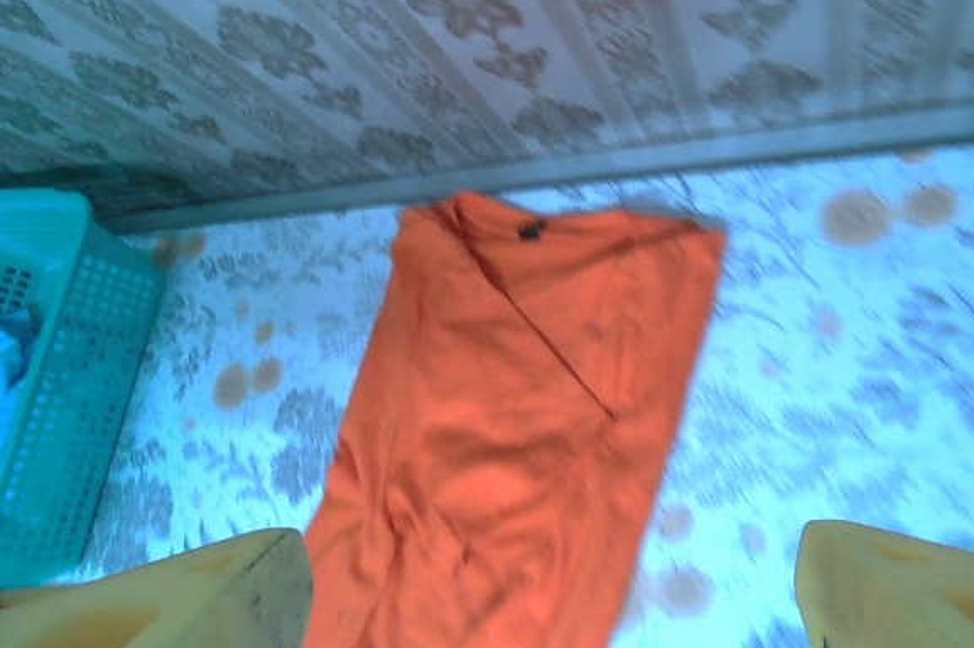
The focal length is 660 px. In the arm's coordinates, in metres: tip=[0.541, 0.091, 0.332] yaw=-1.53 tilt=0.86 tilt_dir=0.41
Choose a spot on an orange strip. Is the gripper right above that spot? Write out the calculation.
Orange strip: pixel (525, 439)
Going straight down, the gripper lands at: (767, 539)
Offset right in the image ≈ -0.141 m
Offset up in the image ≈ 0.065 m
Image right, in the arm's axes = (cos(yaw), sin(yaw)) = (cos(-1.53), sin(-1.53)) = (0.041, -0.999)
Image up, in the arm's axes = (-sin(yaw), cos(yaw)) = (0.999, 0.041)
Move = offset right · image right + offset up · image up = -0.141 · (0.041, -0.999) + 0.065 · (0.999, 0.041) = (0.059, 0.144) m
New position = tip + move = (0.541, 0.091) + (0.059, 0.144) = (0.600, 0.235) m
Length of the move = √(0.059² + 0.144²) = 0.156 m
Lined up (within 0.02 m)? 0.156 ≥ 0.02, so no
